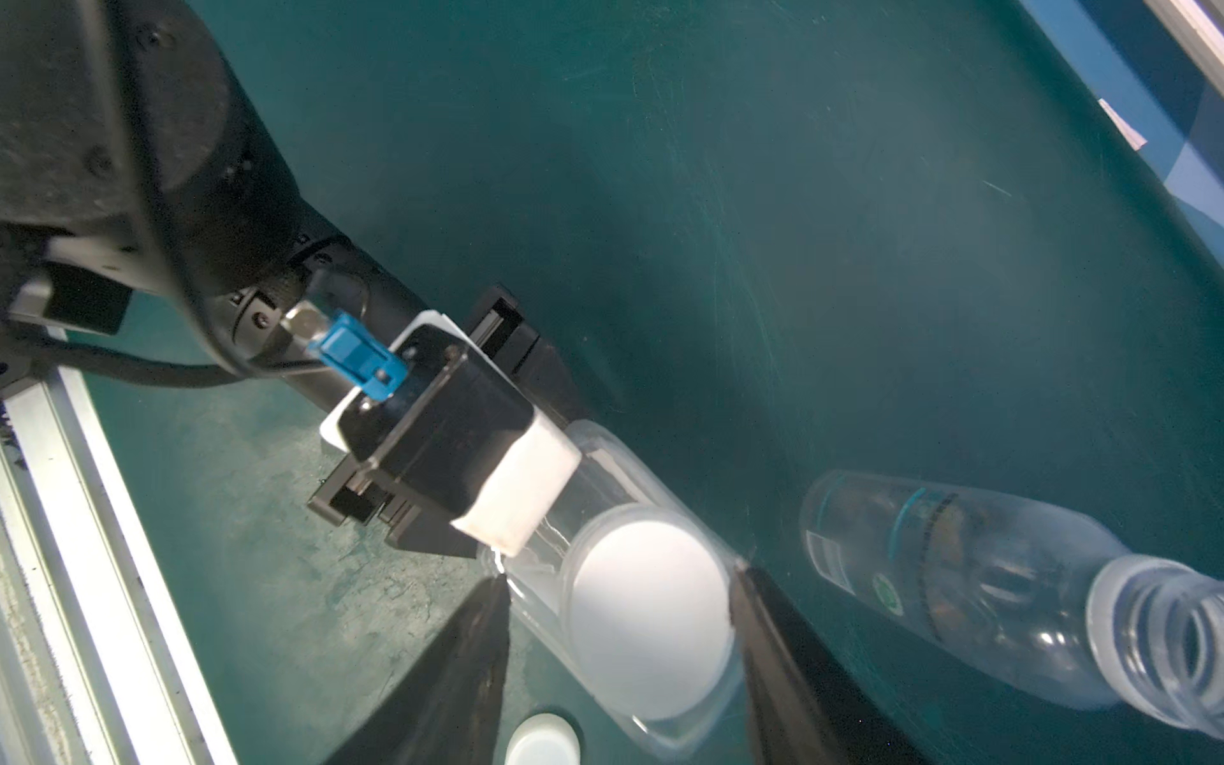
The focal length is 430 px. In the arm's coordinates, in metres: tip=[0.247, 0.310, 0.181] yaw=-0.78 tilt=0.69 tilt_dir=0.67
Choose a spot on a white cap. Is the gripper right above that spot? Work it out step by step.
White cap: pixel (546, 739)
Where the gripper would land: (615, 602)
Offset right in the image ≈ -0.022 m
Offset up in the image ≈ -0.106 m
Image right, in the arm's axes = (cos(yaw), sin(yaw)) = (cos(-0.78), sin(-0.78)) = (0.711, -0.703)
Image up, in the arm's axes = (-sin(yaw), cos(yaw)) = (0.703, 0.711)
Move = offset right * image right + offset up * image up = -0.022 * (0.711, -0.703) + (-0.106) * (0.703, 0.711) = (-0.090, -0.060) m
New position = tip + move = (0.247, 0.310) + (-0.090, -0.060) = (0.157, 0.250) m
Distance to move = sqrt((-0.090)^2 + (-0.060)^2) = 0.108 m
Lined up (within 0.02 m)? 0.108 >= 0.02, so no
